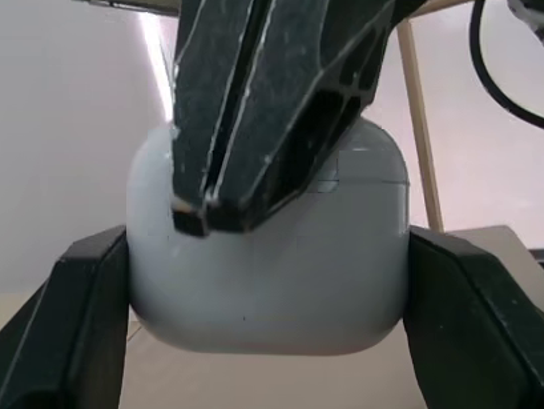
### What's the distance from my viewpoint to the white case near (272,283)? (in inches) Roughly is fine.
3

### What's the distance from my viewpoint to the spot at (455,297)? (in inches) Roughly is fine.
3

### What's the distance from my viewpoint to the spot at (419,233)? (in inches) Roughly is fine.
4

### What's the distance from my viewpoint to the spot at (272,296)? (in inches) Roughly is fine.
3

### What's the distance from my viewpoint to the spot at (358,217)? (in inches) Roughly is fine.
3

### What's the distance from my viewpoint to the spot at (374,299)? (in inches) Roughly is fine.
3

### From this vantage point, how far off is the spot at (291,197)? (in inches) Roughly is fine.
3

